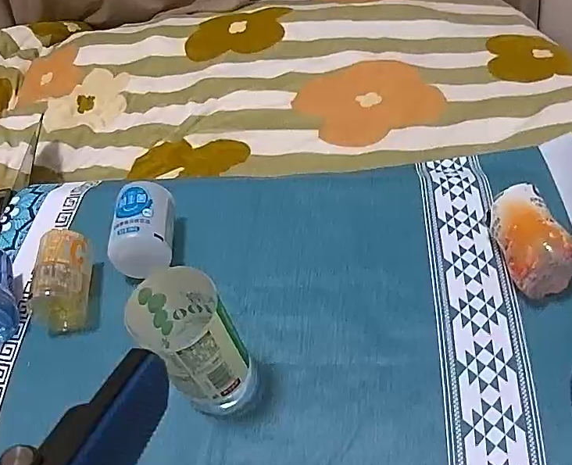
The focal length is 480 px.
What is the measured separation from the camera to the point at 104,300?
1.444 ft

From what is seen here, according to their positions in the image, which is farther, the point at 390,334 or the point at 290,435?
the point at 390,334

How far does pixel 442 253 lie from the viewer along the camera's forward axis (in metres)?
0.412

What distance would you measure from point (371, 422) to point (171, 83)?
944 mm

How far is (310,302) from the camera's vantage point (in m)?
0.402

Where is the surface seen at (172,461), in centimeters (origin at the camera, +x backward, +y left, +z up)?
(-32.5, 9.1, -17.0)

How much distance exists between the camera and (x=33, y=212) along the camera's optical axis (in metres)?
0.548

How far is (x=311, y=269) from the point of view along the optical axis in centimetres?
42.6

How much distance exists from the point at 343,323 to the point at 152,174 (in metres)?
0.585

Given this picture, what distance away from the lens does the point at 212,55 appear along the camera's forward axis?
43.24 inches

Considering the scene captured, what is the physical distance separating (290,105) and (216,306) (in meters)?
0.700

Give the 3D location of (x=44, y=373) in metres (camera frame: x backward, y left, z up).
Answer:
(-0.394, 0.229, -0.129)

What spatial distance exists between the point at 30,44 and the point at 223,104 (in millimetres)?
918

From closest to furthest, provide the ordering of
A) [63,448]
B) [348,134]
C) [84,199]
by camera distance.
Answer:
[63,448] → [84,199] → [348,134]

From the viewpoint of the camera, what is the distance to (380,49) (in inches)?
39.56

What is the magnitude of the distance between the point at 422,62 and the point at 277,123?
0.348 metres

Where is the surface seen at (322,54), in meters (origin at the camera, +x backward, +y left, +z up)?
(-1.022, -0.073, 0.397)

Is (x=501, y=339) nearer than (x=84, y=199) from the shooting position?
Yes

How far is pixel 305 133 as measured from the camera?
861mm

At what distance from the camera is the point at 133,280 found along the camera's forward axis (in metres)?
0.450

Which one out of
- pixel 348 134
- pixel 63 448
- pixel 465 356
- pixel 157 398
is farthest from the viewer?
pixel 348 134

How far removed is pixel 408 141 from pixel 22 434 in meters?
0.716
